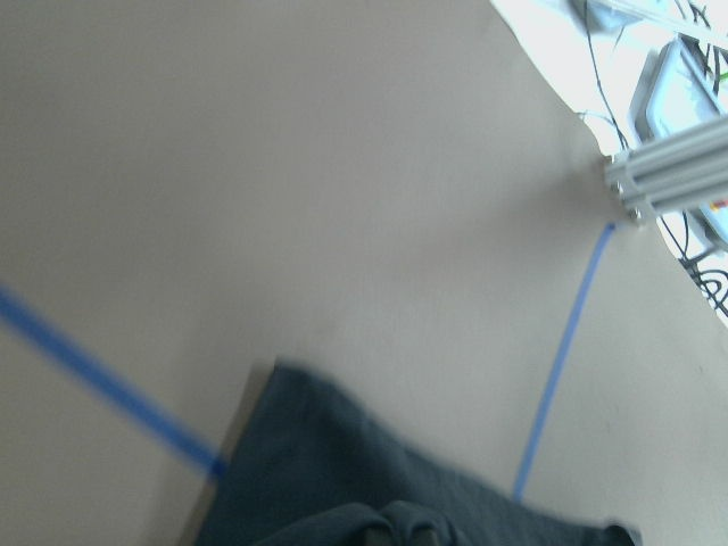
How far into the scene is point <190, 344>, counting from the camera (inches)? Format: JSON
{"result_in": 10.0}
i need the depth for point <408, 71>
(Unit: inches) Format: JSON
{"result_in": 14.7}
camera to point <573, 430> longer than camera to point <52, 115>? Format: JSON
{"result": true}
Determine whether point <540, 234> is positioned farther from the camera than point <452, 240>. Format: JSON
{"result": true}
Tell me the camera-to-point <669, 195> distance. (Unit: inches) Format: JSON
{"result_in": 18.1}
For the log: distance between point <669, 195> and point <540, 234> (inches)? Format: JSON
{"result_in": 5.3}
